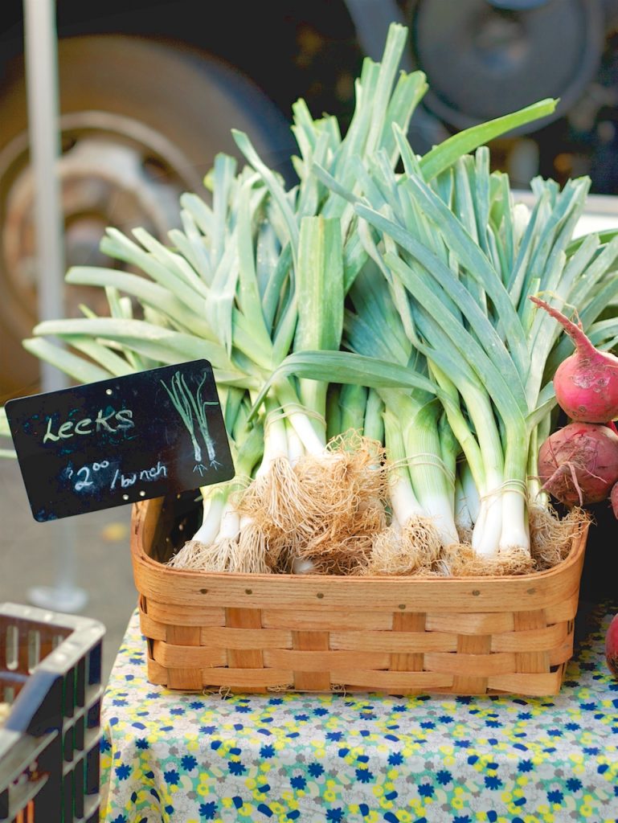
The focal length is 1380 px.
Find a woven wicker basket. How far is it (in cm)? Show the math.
Location: (349, 624)
Endpoints: (141, 611), (570, 640)
Size in pixels = √((570 − 141)² + (640 − 611)²) = 430 px
Physical size ≈ 35.1 cm
Depth = focal length × physical size ÷ size in pixels = 1380 × 35.1 ÷ 430 = 112.6 cm
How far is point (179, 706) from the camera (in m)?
1.140
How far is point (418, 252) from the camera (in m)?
1.325
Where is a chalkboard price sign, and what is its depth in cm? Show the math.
Location: (120, 440)
Endpoints: (20, 461), (222, 419)
Size in pixels = √((222 − 20)² + (461 − 419)²) = 206 px
Physical size ≈ 17.7 cm
Depth = focal length × physical size ÷ size in pixels = 1380 × 17.7 ÷ 206 = 118.6 cm
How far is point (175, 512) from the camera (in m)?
1.348
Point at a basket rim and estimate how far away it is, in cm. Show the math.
Location: (345, 580)
Endpoints: (131, 554), (579, 560)
Size in pixels = √((579 − 131)² + (560 − 554)²) = 448 px
Physical size ≈ 36.9 cm
Depth = focal length × physical size ÷ size in pixels = 1380 × 36.9 ÷ 448 = 113.7 cm
